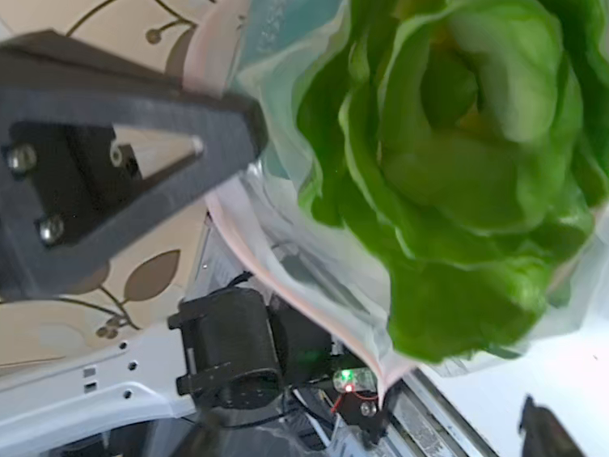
Q1. Which is nearer in depth, the spot at (15, 378) or the spot at (103, 103)? Answer in a sentence.
A1. Comparing the spot at (15, 378) with the spot at (103, 103), the nearer to the camera is the spot at (103, 103).

Q2. Which is nearer in depth, the spot at (31, 242) or the spot at (163, 327)? Answer in a sentence.
A2. Comparing the spot at (31, 242) with the spot at (163, 327), the nearer to the camera is the spot at (31, 242).

Q3. Which is nearer in depth, the spot at (433, 408) or the spot at (15, 45)? Answer in a sentence.
A3. Comparing the spot at (433, 408) with the spot at (15, 45), the nearer to the camera is the spot at (15, 45).

Q4. Tell me how far into the scene the spot at (40, 240) sits, measured from the camera. Answer in a sentence.
A4. The camera's distance to the spot at (40, 240) comes out to 177 millimeters.

Q5. how far is the spot at (433, 408) from the spot at (40, 240) in real life
Answer in a sentence.
A5. Going straight from the spot at (40, 240) to the spot at (433, 408) covers 347 millimeters.

